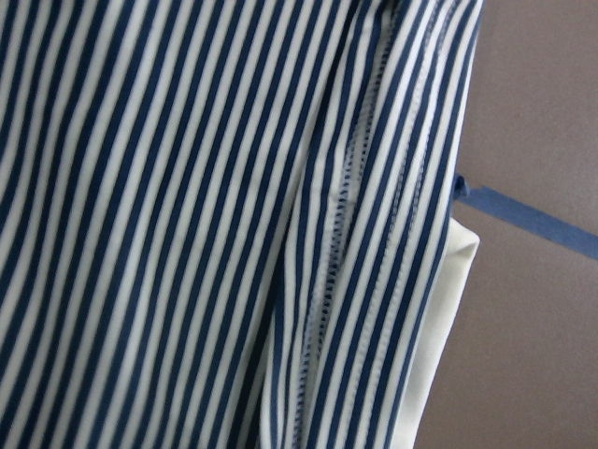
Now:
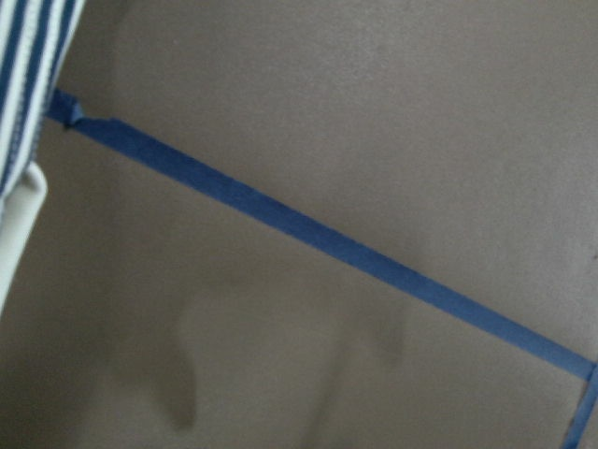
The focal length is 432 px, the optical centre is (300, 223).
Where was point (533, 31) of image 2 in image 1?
out of view
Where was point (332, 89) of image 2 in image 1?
out of view
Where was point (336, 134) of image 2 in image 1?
out of view
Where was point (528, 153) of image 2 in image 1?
out of view
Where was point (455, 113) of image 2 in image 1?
out of view
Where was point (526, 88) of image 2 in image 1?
out of view
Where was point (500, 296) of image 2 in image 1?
out of view
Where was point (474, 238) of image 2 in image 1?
out of view
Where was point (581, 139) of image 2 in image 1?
out of view
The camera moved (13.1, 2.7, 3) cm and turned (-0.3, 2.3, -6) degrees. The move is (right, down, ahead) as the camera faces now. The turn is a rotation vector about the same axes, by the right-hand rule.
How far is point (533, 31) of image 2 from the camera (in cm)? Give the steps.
Match in image 1: out of view, so can't triangulate
Depth by eye ≈ 19.5 cm
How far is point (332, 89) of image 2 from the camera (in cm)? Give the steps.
Match in image 1: out of view, so can't triangulate
Depth by eye ≈ 16.6 cm
